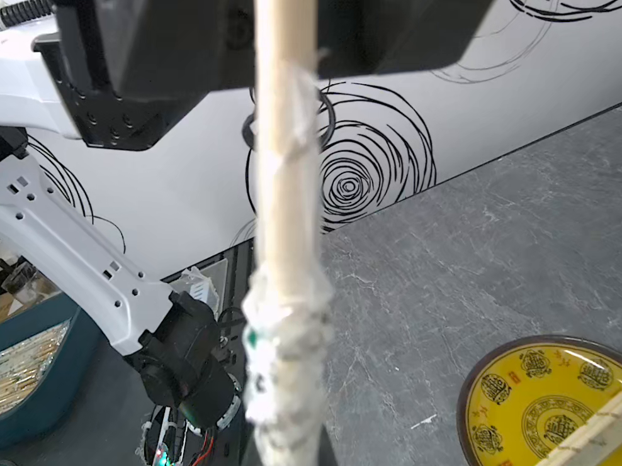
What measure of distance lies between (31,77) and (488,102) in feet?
2.066

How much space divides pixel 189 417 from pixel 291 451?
0.442 m

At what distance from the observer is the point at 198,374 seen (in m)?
0.440

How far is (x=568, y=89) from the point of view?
661 mm

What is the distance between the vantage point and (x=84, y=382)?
2.129ft

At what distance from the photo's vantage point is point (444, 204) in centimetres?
60.8

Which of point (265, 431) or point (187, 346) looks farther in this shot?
point (187, 346)

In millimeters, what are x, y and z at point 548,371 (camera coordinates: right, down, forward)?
(203, 110, 385)

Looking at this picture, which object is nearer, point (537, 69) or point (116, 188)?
point (537, 69)

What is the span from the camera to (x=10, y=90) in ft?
0.735

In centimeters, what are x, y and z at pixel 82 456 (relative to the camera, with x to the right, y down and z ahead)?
(-29.3, 26.4, 53.8)

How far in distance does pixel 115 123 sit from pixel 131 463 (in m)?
0.436

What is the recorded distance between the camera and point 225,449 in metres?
0.451

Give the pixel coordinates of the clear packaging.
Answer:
(286,363)

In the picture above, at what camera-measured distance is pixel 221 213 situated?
2.396 ft

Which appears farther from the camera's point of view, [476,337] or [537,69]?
[537,69]

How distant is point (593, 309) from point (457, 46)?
41.6cm

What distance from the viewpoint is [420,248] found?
0.565m
